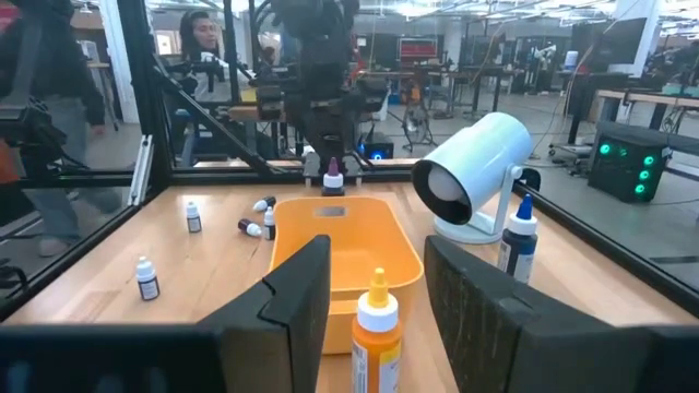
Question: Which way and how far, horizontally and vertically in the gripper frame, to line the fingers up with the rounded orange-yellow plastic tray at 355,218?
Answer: 0.3cm to the left, 13.3cm down

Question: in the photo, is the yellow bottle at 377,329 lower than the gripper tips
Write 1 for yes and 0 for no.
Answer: 1

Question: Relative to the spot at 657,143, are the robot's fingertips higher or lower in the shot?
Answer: lower

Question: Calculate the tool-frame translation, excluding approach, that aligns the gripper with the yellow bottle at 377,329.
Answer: 0.7cm to the right, 10.5cm down

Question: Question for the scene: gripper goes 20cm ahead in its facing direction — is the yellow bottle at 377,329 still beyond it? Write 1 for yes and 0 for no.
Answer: 0

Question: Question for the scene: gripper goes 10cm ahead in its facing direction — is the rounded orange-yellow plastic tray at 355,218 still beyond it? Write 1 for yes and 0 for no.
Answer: 1

